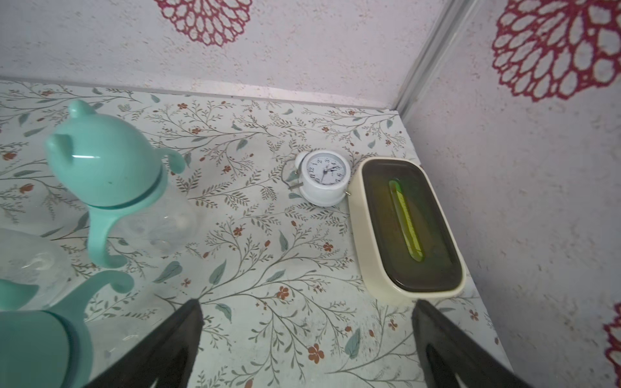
**The dark lid located at (432,274) and the glossy mint cap located at (104,160), which one is more close to the robot fingers?**
glossy mint cap

**Give the distance from the end effector fingertips to the white alarm clock. Answer in inches. Just the number.**
11.1

